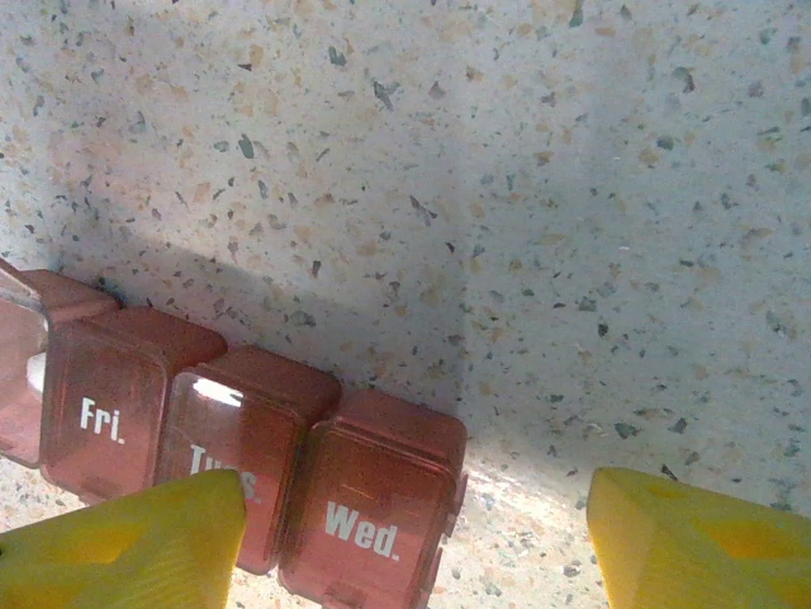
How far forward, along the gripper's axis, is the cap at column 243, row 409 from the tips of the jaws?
0.006 m

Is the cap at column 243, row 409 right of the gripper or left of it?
left

